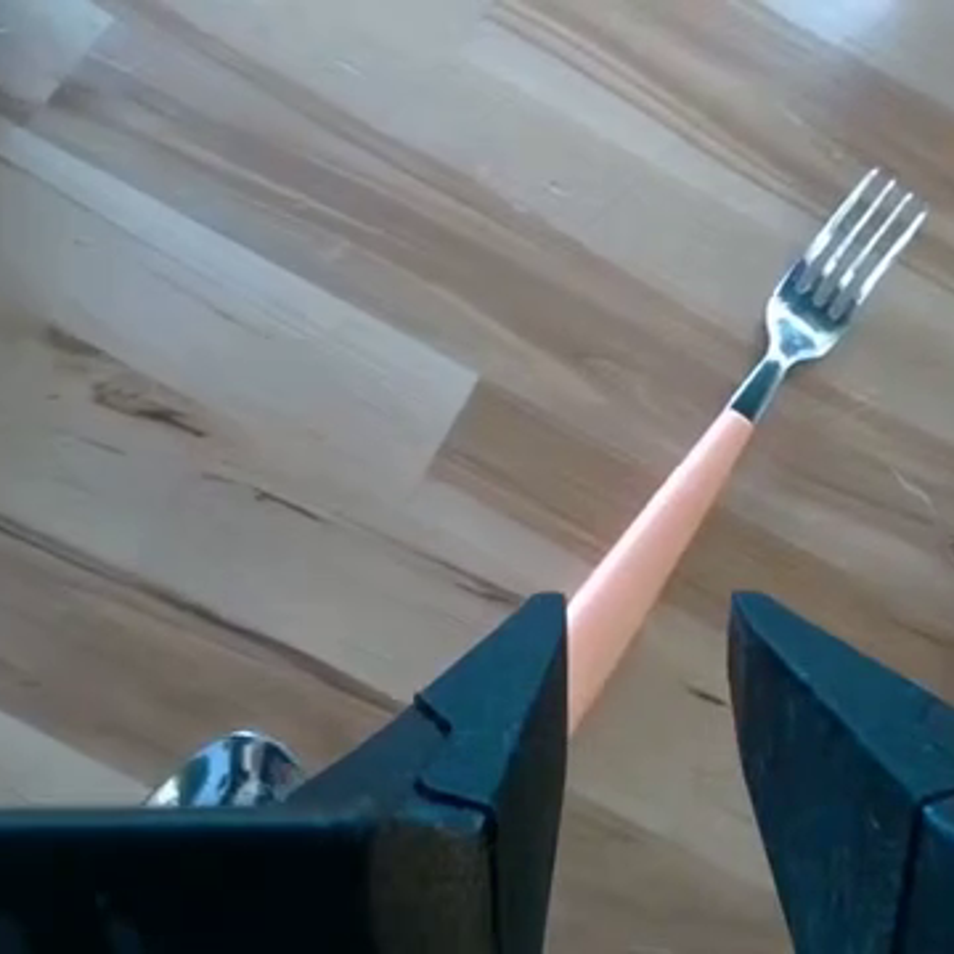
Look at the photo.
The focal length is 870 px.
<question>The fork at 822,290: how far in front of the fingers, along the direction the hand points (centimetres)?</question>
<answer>Close to 18.0 centimetres.</answer>
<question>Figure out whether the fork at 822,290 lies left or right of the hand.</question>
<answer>From what I can see, right.</answer>
